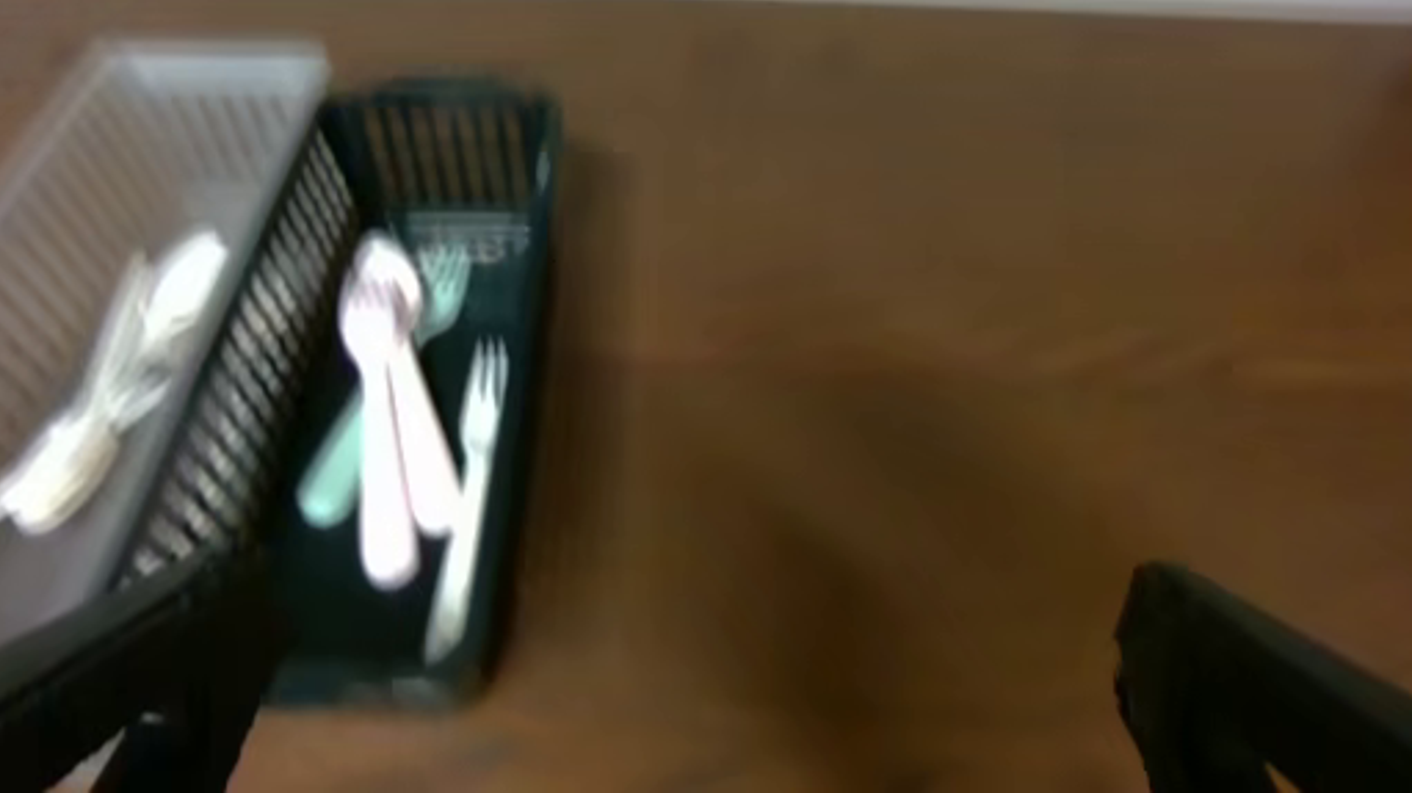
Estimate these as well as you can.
[request] Ignore everything else; how wide is the black basket?
1) 2.2 inches 2) 3.4 inches 3) 5.2 inches
[reply] 3
